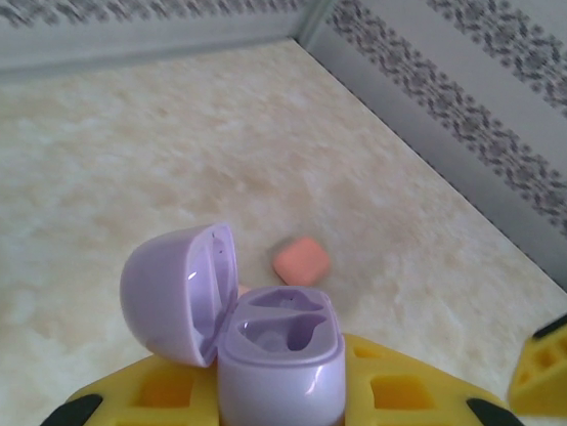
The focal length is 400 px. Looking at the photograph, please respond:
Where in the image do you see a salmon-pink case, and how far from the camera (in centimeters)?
(300,261), 39.9 centimeters

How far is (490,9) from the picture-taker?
602mm

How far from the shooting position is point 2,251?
0.985 feet

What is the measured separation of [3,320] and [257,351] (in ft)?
0.94

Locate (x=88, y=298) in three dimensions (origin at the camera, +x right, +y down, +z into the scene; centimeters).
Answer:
(-15.0, 6.6, 30.8)

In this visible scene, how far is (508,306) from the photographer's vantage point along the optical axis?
1.772 ft

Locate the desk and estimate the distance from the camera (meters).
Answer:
(115, 163), 0.396 meters

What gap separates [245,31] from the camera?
67.2cm

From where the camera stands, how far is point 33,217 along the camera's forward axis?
32.7 cm

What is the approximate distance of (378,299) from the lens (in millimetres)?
443

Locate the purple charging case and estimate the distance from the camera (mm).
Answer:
[279,373], 58 mm

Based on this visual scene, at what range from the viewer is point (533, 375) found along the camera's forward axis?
0.645 ft

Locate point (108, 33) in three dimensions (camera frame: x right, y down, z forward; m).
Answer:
(-0.213, -0.219, 0.483)

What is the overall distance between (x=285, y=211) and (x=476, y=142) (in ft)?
1.37

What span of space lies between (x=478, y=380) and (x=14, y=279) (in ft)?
1.49

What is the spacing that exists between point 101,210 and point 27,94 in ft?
0.51

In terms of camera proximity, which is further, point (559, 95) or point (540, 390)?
point (559, 95)

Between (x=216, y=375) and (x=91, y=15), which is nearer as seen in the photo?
(x=216, y=375)

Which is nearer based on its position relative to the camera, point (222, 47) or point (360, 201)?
point (360, 201)

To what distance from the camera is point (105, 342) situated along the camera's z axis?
29.6 cm
